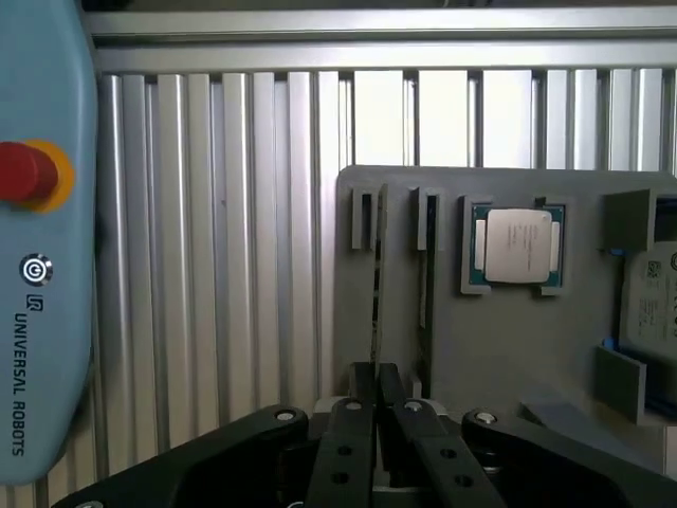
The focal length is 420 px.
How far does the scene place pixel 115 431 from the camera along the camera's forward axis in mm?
264

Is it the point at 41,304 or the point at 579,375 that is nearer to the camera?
the point at 41,304

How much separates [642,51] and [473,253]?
0.549 ft

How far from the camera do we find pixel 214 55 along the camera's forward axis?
10.06 inches

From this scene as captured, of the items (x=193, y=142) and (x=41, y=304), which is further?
(x=193, y=142)

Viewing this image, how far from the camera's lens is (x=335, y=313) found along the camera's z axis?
0.259 metres

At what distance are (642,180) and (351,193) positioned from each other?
7.01 inches

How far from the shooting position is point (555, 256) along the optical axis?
240 millimetres

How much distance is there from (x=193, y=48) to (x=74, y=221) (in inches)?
5.00

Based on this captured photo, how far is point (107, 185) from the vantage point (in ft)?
0.846

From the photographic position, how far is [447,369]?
0.255 metres

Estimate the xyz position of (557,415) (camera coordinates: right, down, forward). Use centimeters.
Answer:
(12.9, 9.1, 24.1)

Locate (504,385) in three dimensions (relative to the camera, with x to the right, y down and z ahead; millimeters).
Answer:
(103, 78, 256)

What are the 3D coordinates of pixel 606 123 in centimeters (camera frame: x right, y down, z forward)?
(16.8, -8.5, 25.8)

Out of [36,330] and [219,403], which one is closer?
[36,330]

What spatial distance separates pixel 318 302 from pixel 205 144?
4.75 inches

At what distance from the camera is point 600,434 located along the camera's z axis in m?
0.218

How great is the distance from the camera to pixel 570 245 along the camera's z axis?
24.1 centimetres

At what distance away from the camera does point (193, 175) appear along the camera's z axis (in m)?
0.258

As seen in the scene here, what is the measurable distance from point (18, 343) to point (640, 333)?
34.3cm

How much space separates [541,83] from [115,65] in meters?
0.265
